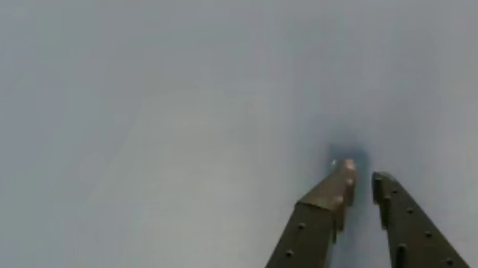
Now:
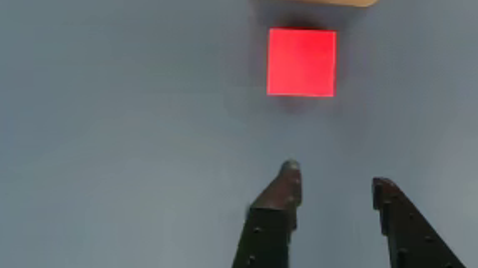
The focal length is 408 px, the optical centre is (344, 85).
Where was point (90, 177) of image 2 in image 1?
out of view
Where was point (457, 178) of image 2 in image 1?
out of view
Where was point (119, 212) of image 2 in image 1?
[72, 5]
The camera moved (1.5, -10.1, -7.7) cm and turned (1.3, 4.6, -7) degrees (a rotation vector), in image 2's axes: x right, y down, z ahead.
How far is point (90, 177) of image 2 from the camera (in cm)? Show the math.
In image 1: out of view, so can't triangulate
Depth ≈ 20.8 cm
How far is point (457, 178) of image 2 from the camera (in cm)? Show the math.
In image 1: out of view, so can't triangulate
Depth ≈ 22.5 cm
